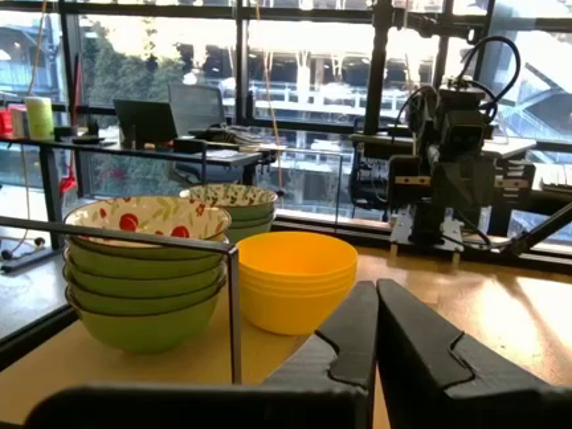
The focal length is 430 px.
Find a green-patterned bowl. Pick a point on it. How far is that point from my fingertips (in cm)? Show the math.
Where the fingertips would meet: at (370, 302), depth ≈ 11.0 cm
Green-patterned bowl: at (107, 265), depth ≈ 29.2 cm
Ahead = object depth - fingertip depth = 29.2 - 11.0 = 18.2 cm
Right of the fingertips ≈ -16.3 cm
Down from the fingertips ≈ 0.7 cm
Total distance = √(ahead² + right² + down²) = √(18.2² + (-16.3)² + 0.7²) = 24.4 cm
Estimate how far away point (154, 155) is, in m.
1.994
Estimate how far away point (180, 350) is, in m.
0.371
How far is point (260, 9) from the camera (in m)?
3.050
